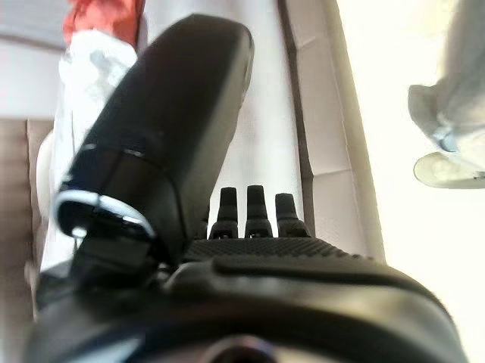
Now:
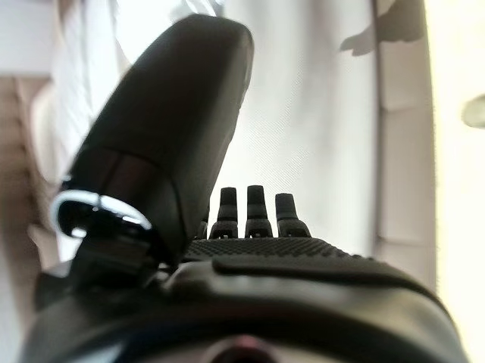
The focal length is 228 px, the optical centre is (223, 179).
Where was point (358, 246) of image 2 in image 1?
hidden
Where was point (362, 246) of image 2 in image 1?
hidden
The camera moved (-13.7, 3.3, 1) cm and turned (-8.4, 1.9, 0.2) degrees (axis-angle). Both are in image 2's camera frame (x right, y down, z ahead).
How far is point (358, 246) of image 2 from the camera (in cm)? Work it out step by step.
Same point in image 1: hidden, so can't triangulate
Estimated depth ≈ 36.3 cm
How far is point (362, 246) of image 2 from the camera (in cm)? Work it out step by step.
Same point in image 1: hidden, so can't triangulate
Estimated depth ≈ 36.6 cm
